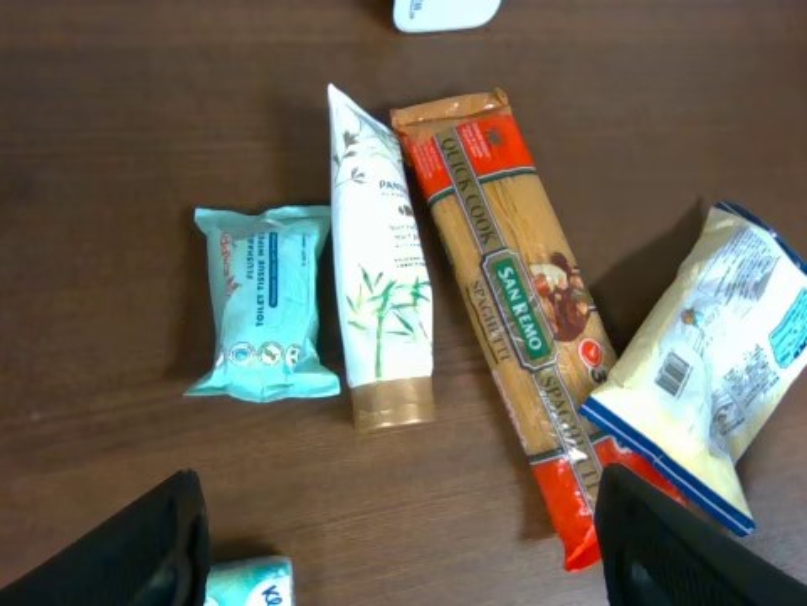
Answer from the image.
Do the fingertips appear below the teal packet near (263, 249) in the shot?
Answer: yes
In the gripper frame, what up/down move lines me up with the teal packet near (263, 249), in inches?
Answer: down 1.6 in
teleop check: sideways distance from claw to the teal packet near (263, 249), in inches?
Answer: left 3.3 in
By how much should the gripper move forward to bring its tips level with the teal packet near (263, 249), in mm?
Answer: 232 mm
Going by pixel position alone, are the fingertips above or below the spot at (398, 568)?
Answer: above
